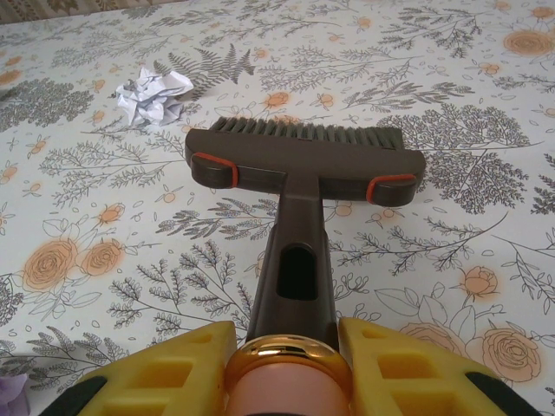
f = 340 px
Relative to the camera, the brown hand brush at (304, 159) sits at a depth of 18.9 centimeters.
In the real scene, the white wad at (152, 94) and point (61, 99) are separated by 14.8 centimeters, point to point.
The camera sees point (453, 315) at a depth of 18.7 centimeters.
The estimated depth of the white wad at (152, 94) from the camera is 29.7 centimeters.
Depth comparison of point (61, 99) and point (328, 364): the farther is point (61, 99).
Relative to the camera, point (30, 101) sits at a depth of 37.5 centimeters.
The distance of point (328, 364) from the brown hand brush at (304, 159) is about 13.1 centimeters.
